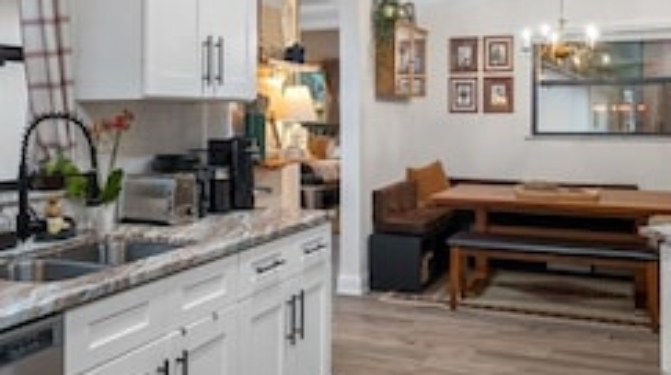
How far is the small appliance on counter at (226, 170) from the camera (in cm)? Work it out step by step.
Edge pixels: (229, 137), (229, 211)
True size ≈ 34.1 cm
Size in the image = 211 - 137 = 74 px
Focal length ≈ 710 px
Distance = focal length · true size / size in the image = 710 · 34.1 / 74 = 327.2 cm
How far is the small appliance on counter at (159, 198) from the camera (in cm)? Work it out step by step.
Edge pixels: (118, 199), (199, 199)
True size ≈ 32.9 cm
Size in the image = 199 - 118 = 81 px
Distance = focal length · true size / size in the image = 710 · 32.9 / 81 = 288.4 cm
